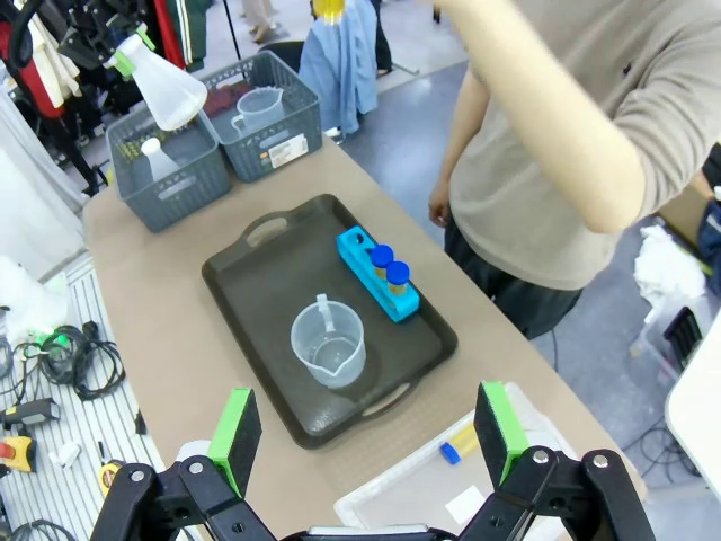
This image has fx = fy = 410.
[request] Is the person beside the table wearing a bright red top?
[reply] No, the person's top is beige.
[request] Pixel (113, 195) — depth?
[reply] 87.0 cm.
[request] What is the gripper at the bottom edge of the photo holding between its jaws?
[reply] It is not holding anything.
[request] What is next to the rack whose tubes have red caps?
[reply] The caps on the tubes in the rack are blue, not red, and a clear beaker is near the rack.
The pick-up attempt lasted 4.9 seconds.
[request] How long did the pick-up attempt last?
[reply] It lasted 4.9 seconds.
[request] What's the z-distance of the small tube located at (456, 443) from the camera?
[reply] 54.1 cm.
